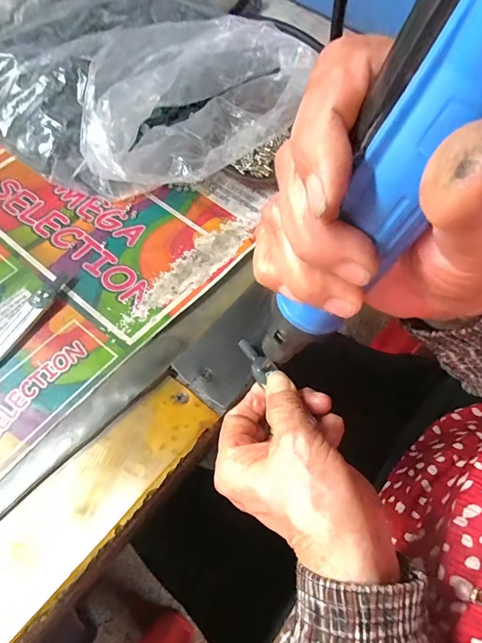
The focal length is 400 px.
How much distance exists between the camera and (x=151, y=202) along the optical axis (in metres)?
0.347

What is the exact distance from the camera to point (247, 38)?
15.64 inches

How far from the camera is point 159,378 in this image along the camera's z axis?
0.265m

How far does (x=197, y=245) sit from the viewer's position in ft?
1.059

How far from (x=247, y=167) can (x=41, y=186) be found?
0.172m

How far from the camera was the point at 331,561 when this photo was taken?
16.7 cm

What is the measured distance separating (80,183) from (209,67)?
0.157 metres

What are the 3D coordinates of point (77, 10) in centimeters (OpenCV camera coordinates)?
(-13.8, -26.2, 38.3)

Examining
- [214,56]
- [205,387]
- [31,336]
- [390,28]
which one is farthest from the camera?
[390,28]

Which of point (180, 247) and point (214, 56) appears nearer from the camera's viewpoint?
point (180, 247)

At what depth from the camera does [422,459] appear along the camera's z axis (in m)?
0.319

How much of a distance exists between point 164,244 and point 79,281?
0.226ft

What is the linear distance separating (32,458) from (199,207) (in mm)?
223

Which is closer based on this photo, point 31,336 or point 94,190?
point 31,336

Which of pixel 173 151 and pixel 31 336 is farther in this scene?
pixel 173 151

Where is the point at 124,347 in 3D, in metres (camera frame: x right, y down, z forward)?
(-0.078, 0.019, 0.274)

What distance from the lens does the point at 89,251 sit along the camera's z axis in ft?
1.059

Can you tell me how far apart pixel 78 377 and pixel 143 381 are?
0.042 metres

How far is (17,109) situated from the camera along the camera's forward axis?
0.357 m

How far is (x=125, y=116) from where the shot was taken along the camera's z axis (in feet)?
1.037

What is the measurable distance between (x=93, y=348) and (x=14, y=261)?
0.340 feet

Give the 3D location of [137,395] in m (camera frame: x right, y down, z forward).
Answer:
(-0.066, 0.050, 0.259)

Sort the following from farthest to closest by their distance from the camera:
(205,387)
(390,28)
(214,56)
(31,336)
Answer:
(390,28), (214,56), (31,336), (205,387)
